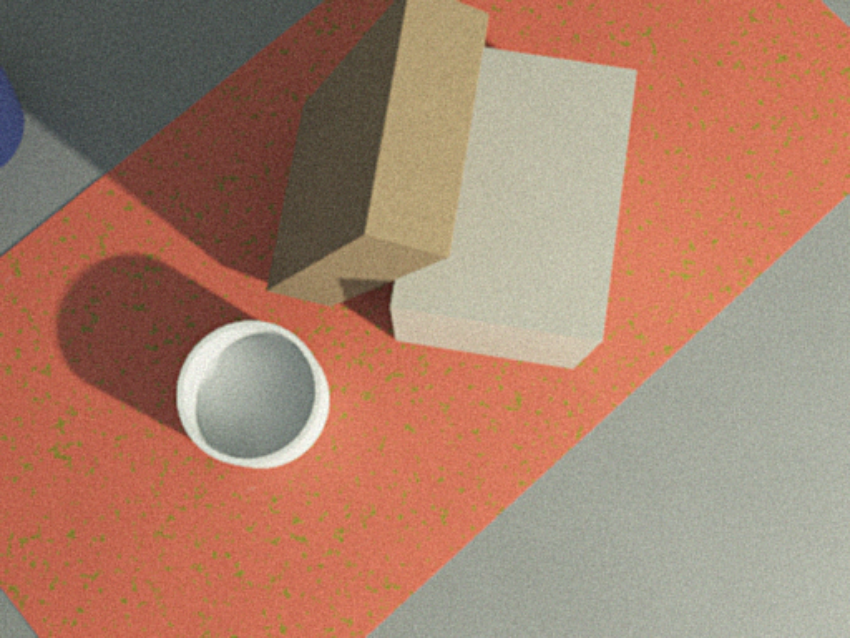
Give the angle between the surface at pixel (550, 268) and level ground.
0 deg
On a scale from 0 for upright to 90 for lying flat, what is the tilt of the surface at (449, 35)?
66 deg
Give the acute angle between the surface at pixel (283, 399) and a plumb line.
90 deg
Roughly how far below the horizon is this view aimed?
79 deg
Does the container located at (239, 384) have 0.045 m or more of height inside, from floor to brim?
no
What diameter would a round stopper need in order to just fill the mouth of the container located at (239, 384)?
0.052 m
